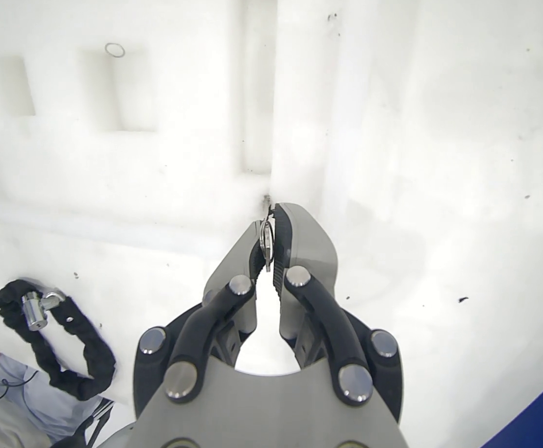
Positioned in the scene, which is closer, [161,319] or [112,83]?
[112,83]

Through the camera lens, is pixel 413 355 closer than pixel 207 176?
No

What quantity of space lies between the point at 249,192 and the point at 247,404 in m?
0.14

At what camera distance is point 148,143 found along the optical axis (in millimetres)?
165

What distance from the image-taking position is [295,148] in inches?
6.01

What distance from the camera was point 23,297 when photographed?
274 mm

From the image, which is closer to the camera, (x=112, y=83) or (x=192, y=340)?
(x=192, y=340)

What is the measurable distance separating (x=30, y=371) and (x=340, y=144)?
3.218ft

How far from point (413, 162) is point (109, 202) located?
238 mm

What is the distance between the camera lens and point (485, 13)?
0.347ft

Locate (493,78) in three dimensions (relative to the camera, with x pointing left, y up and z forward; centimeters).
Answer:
(-12.7, 8.4, 11.8)

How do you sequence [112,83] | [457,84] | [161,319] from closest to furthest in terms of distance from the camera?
[457,84] → [112,83] → [161,319]

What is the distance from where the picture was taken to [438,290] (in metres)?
0.18

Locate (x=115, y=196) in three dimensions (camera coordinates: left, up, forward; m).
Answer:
(0.131, 0.023, 0.193)

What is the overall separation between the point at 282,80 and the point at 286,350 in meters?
0.25

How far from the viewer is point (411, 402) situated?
0.25m

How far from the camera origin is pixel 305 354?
8.2cm

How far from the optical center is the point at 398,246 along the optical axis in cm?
17.5

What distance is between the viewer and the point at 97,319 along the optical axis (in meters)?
0.30

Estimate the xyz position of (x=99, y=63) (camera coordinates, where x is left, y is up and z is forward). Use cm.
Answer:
(11.3, 10.5, 14.5)

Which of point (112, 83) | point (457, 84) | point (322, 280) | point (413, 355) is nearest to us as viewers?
point (322, 280)

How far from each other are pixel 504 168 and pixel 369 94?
0.332ft

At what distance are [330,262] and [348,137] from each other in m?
0.09
